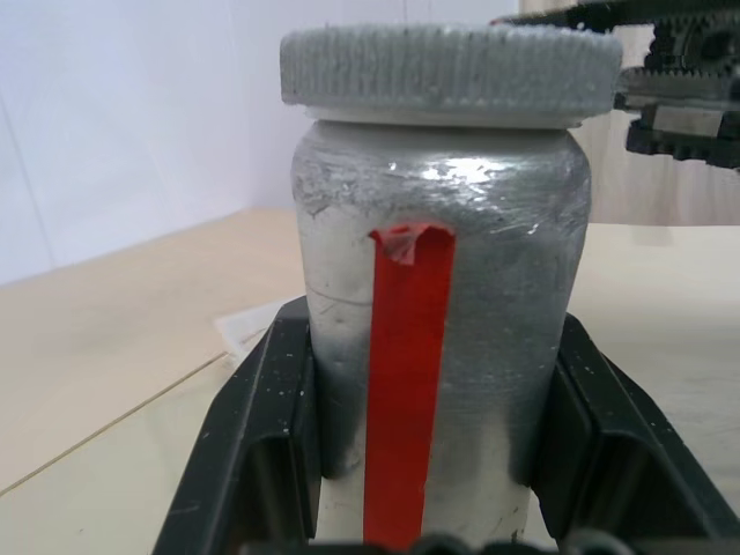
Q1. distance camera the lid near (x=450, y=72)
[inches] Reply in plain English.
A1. The depth is 2.1 inches.

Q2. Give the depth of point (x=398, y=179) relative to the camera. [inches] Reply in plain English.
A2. 2.2 inches from the camera.

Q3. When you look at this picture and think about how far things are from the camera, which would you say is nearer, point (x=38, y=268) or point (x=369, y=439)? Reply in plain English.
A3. Point (x=369, y=439).

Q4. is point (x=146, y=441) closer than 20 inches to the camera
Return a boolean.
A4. true

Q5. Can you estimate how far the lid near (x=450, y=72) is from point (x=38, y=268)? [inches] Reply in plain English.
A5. Best guess: 25.2 inches.

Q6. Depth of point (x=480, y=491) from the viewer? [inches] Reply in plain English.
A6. About 2.8 inches.

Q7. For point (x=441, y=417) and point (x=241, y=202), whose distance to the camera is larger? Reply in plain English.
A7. Point (x=241, y=202), it's more distant.

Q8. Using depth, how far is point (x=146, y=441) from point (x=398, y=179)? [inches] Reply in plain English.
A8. I get 9.9 inches.

